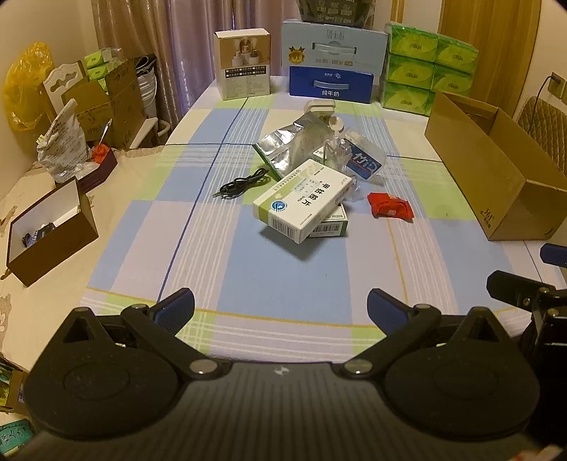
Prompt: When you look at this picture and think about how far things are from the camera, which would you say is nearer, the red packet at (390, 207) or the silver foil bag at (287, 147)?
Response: red packet

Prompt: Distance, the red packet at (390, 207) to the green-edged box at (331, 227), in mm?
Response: 102

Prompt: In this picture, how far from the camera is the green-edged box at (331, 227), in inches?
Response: 12.8

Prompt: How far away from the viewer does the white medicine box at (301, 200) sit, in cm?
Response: 30.7

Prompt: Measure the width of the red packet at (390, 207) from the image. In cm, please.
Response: 3.2

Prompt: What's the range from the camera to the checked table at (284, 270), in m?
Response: 0.307

